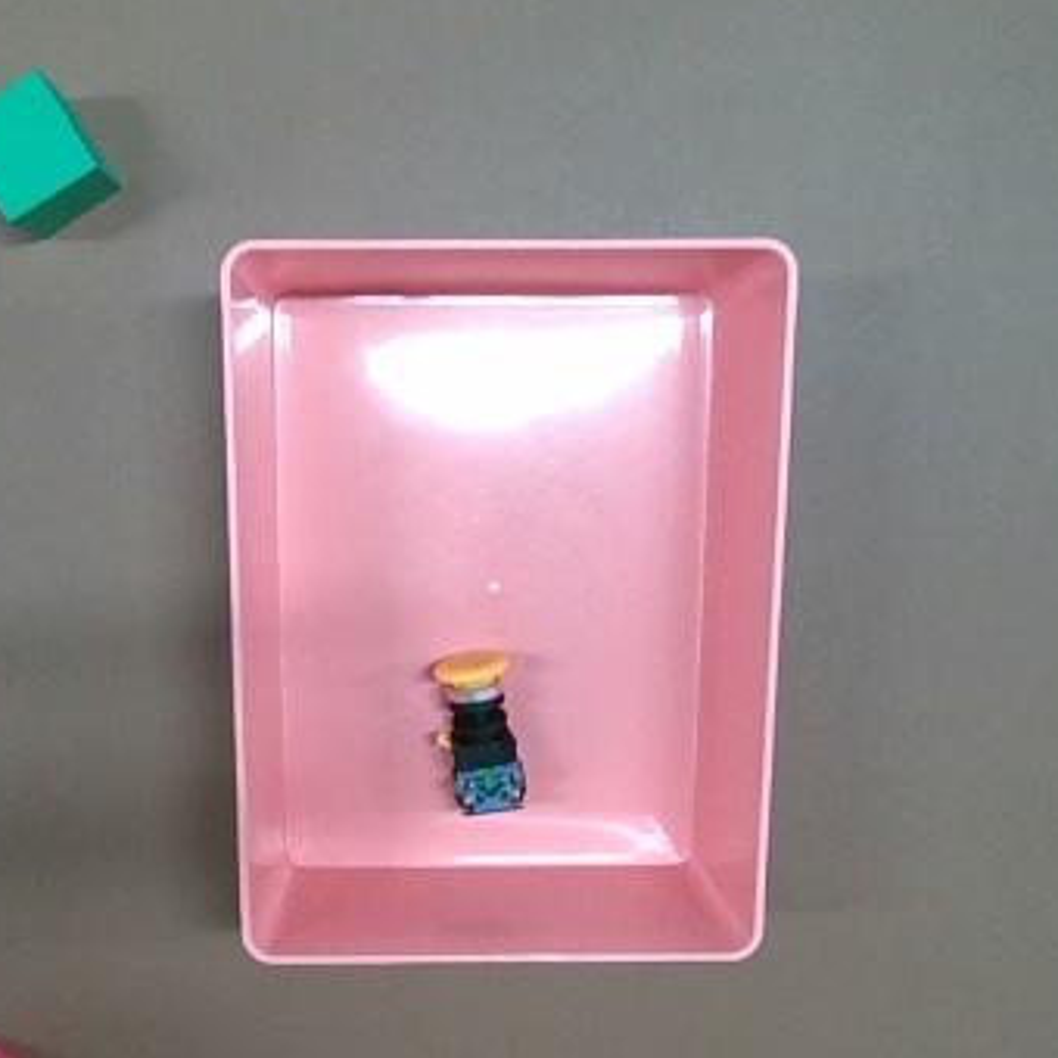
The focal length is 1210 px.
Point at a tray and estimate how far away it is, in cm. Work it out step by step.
Pixel: (253, 602)
Endpoints: (508, 241), (508, 959)
Apparent size = 959 - 241 = 718 px
True size: about 32.7 cm
Depth = focal length * true size / apparent size = 1210 * 32.7 / 718 = 55.1 cm
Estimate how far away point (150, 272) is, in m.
0.591
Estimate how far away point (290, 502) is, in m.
0.616
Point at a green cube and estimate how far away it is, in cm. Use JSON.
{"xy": [32, 154], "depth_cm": 53.5}
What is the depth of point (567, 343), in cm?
59.8
